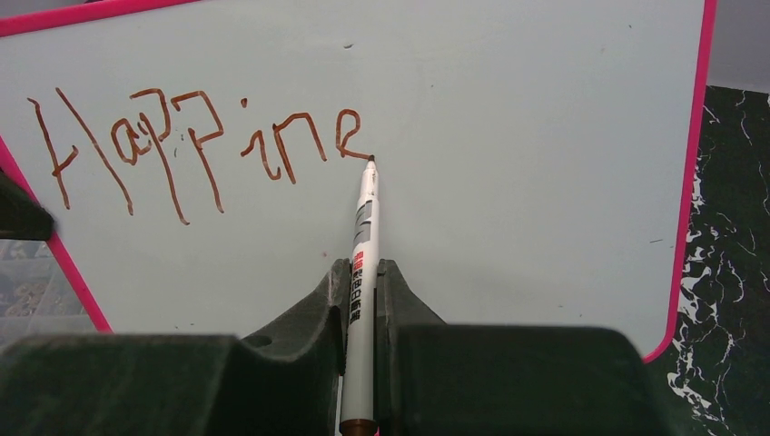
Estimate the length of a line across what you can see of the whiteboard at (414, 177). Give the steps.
True size ≈ 33.8 cm
Edge pixels: (23, 177), (685, 177)
Apparent size = 685 − 23 = 662 px
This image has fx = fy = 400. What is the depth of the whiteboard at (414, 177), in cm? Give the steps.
Depth = focal length × true size / apparent size = 400 × 33.8 / 662 = 20.4 cm
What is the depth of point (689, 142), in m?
0.216
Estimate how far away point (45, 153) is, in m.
0.173
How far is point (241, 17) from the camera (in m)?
0.165
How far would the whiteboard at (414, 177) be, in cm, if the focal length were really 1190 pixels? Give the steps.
Depth = focal length × true size / apparent size = 1190 × 33.8 / 662 = 60.8 cm
